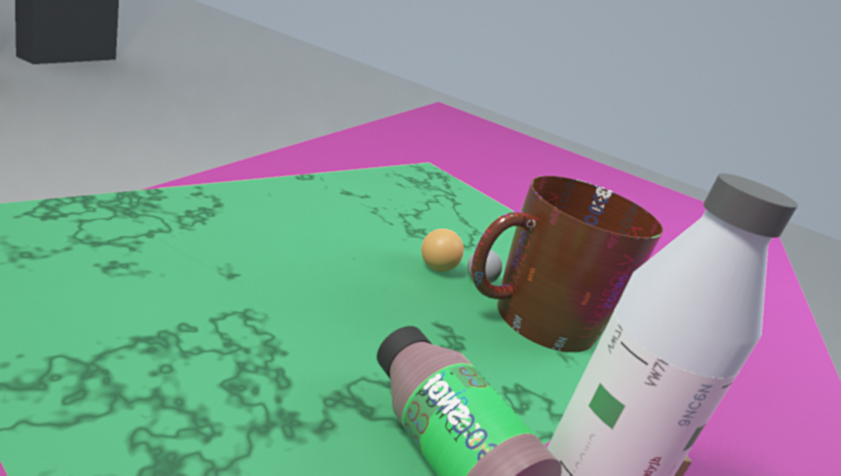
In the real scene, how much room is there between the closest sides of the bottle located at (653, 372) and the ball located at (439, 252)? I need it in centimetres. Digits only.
18
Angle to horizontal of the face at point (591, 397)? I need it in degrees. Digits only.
90
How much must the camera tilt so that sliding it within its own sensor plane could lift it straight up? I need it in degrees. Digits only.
25
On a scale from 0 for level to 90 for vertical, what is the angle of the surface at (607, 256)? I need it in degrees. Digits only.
88
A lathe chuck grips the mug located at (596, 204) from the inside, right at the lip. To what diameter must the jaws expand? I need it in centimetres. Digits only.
9
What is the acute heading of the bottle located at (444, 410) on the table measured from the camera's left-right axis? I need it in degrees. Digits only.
57
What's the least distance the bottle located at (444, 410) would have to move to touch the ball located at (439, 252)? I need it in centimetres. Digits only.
12
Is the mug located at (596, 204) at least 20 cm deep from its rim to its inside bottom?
No.
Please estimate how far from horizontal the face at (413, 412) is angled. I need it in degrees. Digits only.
81
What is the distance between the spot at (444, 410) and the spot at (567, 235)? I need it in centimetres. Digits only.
16
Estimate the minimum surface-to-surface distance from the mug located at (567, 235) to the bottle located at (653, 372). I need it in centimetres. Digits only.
9
